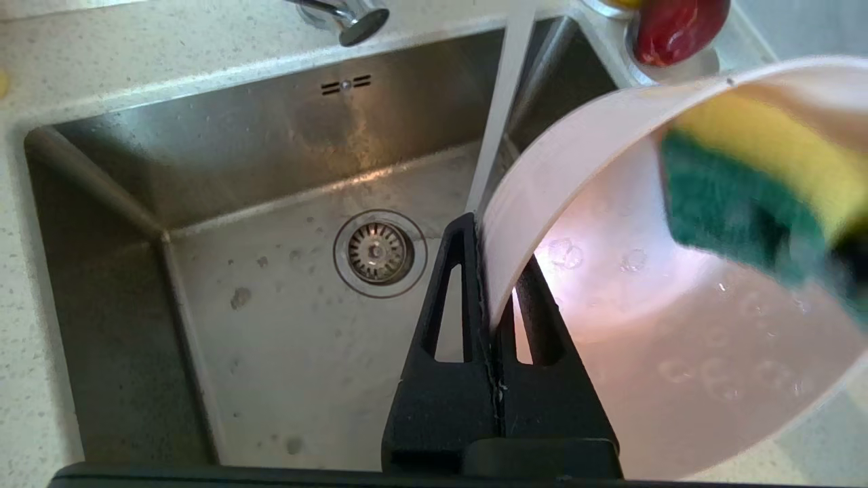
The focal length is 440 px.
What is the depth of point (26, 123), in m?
0.34
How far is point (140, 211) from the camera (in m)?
0.48
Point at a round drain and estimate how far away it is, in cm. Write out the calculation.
Position in the image: (381, 249)
Endpoints: (334, 253), (426, 253)
Span in pixels = 426 - 334 = 92 px
Physical span ~ 11.9 cm
Distance from the camera = focal length * physical span / span in pixels = 440 * 11.9 / 92 = 56.9 cm
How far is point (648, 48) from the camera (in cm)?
42.5
